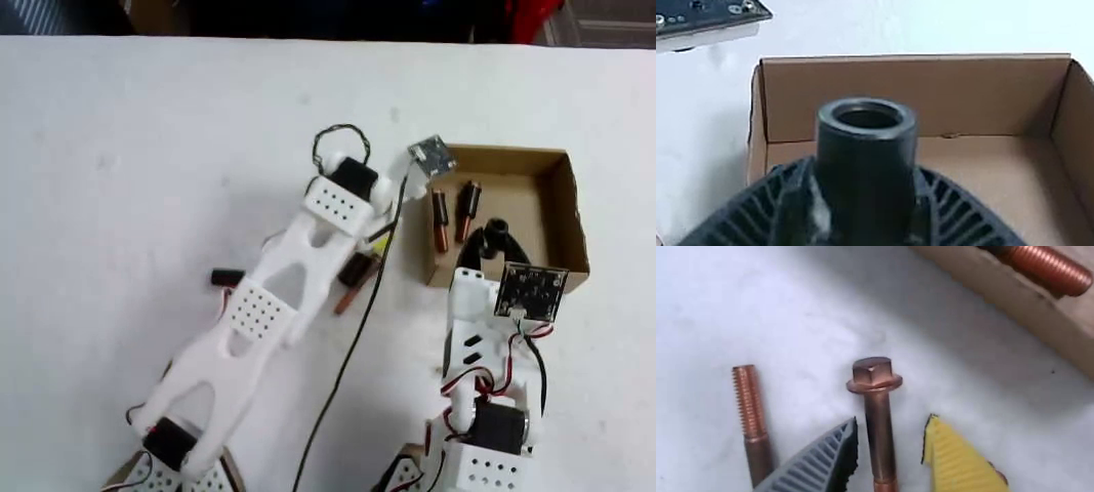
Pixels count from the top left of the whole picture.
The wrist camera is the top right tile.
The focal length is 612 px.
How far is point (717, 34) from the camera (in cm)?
18.9
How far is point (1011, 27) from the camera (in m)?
0.39
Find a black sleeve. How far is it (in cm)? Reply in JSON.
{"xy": [866, 158], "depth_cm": 11.3}
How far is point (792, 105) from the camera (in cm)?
28.4
